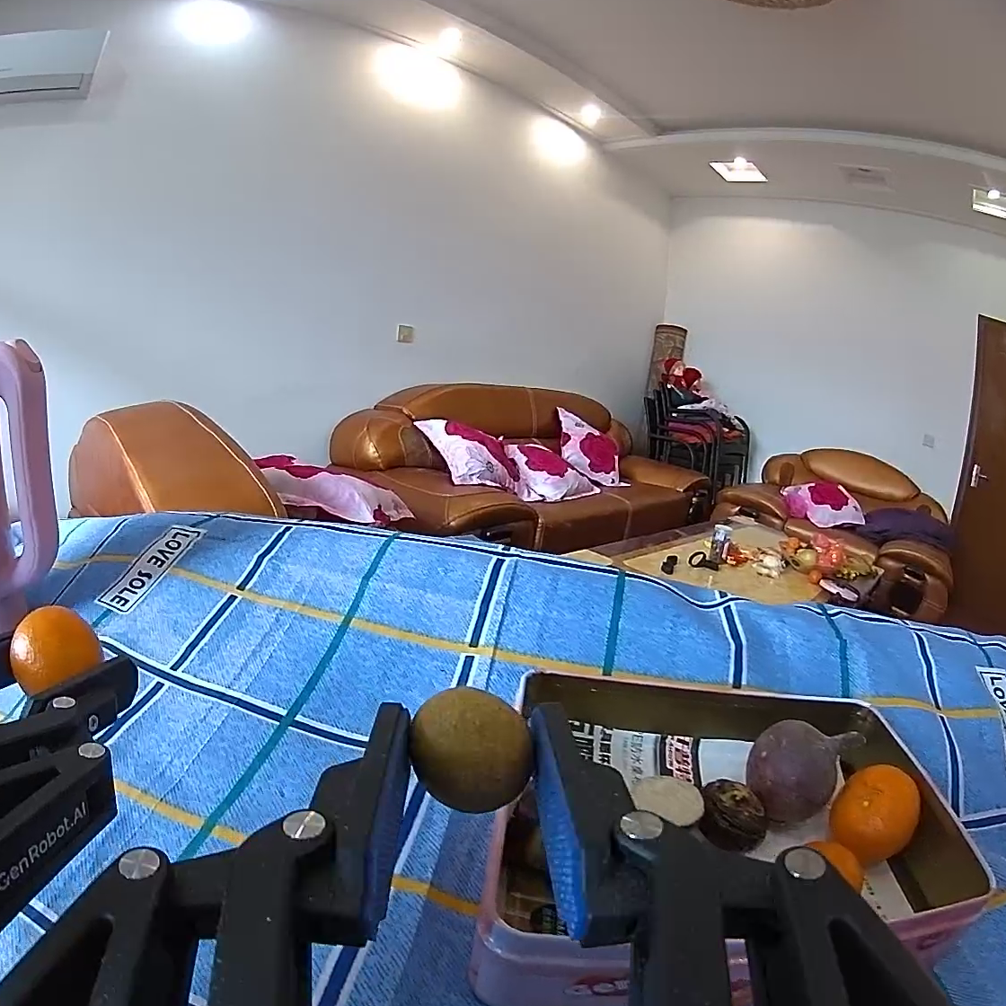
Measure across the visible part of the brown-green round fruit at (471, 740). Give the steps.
Physical span ≈ 2.7 cm
Opposite edges: (471, 687), (471, 813)
Span in the image = 813 - 687 = 126 px
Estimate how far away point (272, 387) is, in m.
2.225
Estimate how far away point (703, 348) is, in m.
3.796
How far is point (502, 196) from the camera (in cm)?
263.3
